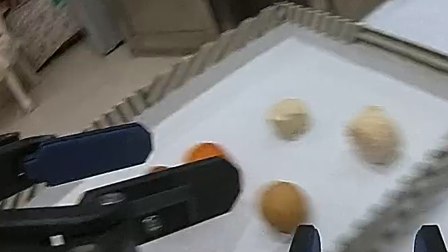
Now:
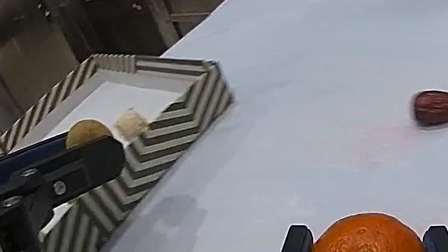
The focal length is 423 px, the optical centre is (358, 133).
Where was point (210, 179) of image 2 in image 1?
out of view
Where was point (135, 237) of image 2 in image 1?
out of view
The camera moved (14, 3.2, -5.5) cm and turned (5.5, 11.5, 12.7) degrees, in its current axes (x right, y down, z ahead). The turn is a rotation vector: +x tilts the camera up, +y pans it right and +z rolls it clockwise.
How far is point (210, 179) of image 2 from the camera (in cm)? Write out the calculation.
In image 1: out of view, so can't triangulate
Depth by eye ≈ 26.1 cm
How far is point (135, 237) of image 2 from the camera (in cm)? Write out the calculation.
In image 1: out of view, so can't triangulate
Depth by eye ≈ 23.3 cm
